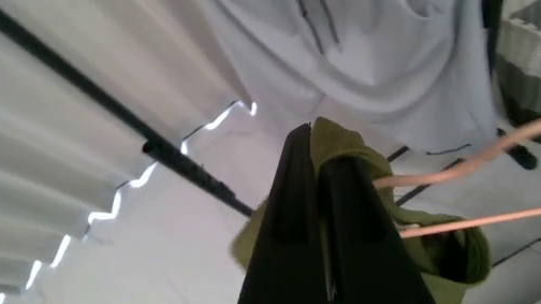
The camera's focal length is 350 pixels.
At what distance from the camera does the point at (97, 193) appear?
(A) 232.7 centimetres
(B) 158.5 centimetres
B
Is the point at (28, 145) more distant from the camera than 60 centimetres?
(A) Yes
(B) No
A
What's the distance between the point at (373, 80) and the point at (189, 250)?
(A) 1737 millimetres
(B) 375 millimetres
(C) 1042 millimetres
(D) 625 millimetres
C
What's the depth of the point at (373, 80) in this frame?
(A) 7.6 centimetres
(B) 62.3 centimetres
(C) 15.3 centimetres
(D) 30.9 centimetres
B
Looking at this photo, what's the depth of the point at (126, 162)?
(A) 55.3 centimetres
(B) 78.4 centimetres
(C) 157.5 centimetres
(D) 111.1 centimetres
C
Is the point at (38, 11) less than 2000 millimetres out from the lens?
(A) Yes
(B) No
A
